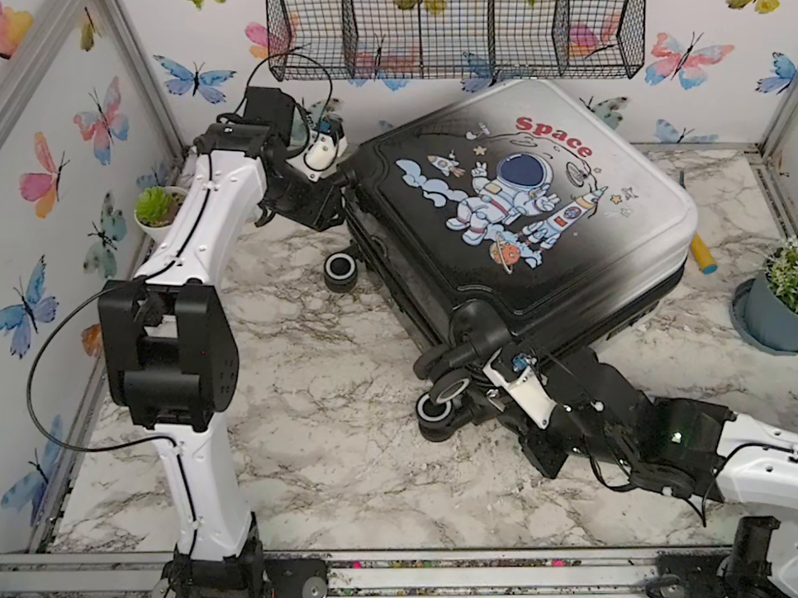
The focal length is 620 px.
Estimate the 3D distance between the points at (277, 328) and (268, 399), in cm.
11.8
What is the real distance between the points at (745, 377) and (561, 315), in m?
0.38
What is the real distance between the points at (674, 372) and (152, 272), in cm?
75.5
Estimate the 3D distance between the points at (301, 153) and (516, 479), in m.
0.52
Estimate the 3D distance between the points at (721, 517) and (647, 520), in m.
0.10
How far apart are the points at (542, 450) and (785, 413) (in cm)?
44.3
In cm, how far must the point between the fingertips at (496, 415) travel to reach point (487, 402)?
2.2
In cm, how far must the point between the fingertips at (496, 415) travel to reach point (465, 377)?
9.3
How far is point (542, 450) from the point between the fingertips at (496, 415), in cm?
10.5
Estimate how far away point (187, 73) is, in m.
1.14
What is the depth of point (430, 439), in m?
0.87
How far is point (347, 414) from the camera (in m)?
0.90
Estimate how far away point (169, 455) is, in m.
0.56
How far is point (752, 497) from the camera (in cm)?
53.6
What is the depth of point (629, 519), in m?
0.81
